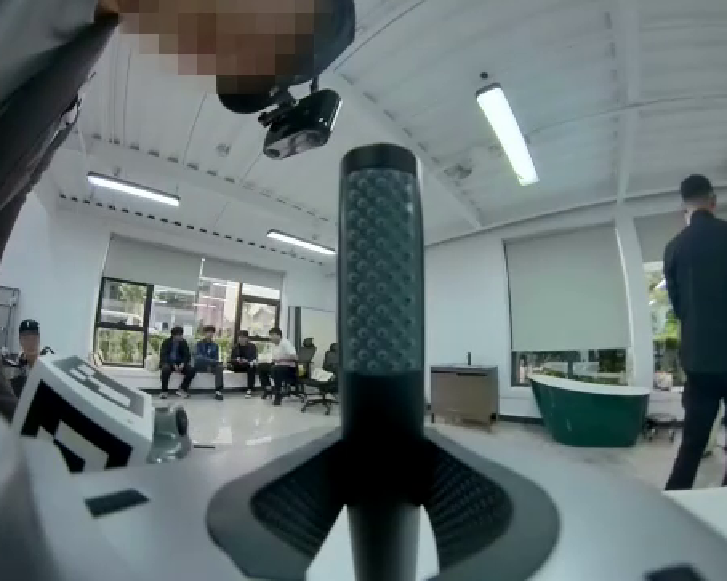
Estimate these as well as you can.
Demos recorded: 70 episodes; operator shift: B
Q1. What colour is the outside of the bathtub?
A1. The outside of the bathtub is green.

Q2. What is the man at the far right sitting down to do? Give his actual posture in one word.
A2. Standing

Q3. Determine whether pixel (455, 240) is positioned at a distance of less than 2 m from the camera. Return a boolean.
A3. False

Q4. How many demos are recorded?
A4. 70 episodes

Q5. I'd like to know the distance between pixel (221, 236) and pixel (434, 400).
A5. Approx. 4.48 m

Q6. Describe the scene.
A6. A bright indoor room with white walls, large windows and long ceiling lights is seen through a wide-angle lens. Several people are gathered by the windows at the back, near some office chairs. A textured, dark-topped upright part fills the middle of the foreground, with a box bearing black-and-white patterns to its left.

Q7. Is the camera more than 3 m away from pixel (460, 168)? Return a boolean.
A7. False

